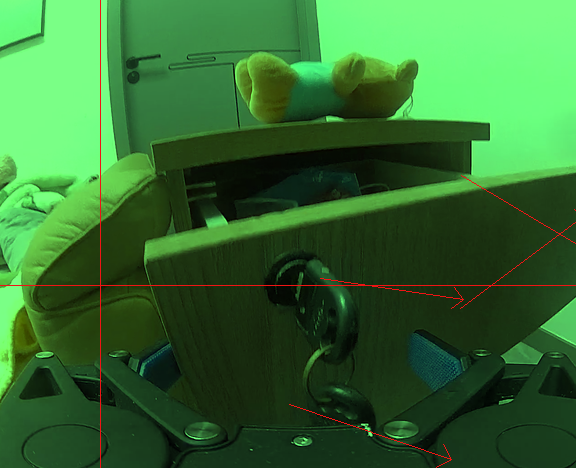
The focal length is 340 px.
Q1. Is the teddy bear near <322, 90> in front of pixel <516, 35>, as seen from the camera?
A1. Yes

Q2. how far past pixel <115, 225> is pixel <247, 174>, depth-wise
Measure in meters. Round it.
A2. Around 0.18 m

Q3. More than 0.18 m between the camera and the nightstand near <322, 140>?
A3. Yes

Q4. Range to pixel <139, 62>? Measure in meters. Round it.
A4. Around 1.16 m

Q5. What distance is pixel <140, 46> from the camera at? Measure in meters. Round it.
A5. Around 1.14 m

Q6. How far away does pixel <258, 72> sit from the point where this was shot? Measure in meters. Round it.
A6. Around 0.28 m

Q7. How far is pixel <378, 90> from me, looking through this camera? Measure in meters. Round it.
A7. Around 0.33 m

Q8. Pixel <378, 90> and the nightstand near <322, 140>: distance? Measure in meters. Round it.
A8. Around 0.10 m

